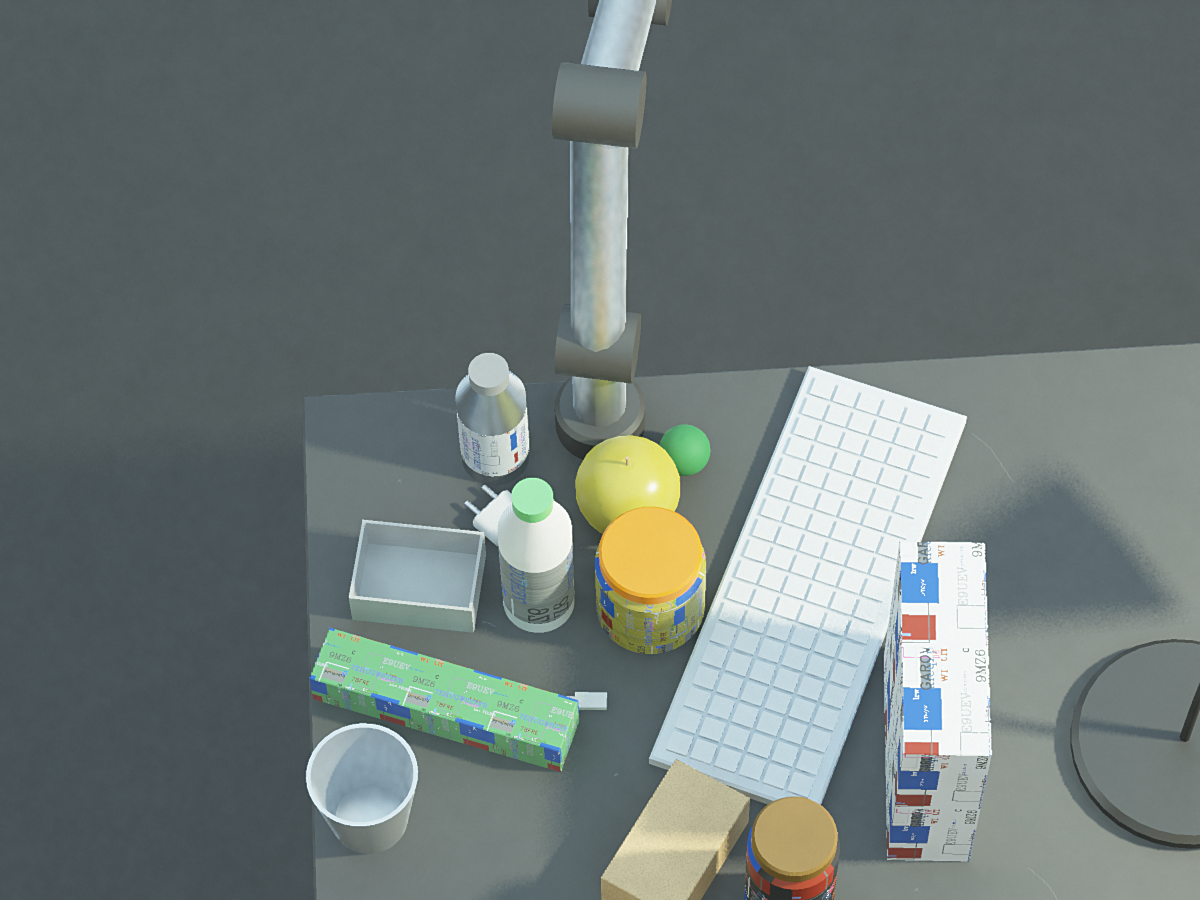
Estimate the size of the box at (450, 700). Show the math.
Real size ~ 20.0 cm
Edge pixels: (316, 661), (572, 737)
Apparent size = sqrt((572 - 316)**2 + (737 - 661)**2) = 267 px
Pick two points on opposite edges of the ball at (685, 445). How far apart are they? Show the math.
Real size ~ 3.8 cm
Edge pixels: (673, 427), (701, 469)
Apparent size = sqrt((701 - 673)**2 + (469 - 427)**2) = 50 px
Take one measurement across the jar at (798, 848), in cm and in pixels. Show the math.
Real size ~ 6.3 cm
Edge pixels: (747, 848), (839, 848)
Apparent size = 839 - 747 = 92 px
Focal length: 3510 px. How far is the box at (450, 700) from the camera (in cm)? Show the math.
Depth = focal length * real size / apparent size = 3510 * 20.0 / 267 = 262.9 cm
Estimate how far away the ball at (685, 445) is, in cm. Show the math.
Depth = focal length * real size / apparent size = 3510 * 3.8 / 50 = 266.8 cm
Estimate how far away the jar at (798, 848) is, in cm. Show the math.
Depth = focal length * real size / apparent size = 3510 * 6.3 / 92 = 240.4 cm
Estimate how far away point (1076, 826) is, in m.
2.573
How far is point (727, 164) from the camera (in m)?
3.743
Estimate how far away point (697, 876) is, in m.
2.509
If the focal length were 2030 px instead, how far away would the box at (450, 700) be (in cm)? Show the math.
Depth = focal length * real size / apparent size = 2030 * 20.0 / 267 = 152.1 cm
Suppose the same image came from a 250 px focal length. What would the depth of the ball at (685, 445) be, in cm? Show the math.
Depth = focal length * real size / apparent size = 250 * 3.8 / 50 = 19.0 cm
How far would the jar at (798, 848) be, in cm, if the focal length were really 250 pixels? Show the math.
Depth = focal length * real size / apparent size = 250 * 6.3 / 92 = 17.1 cm
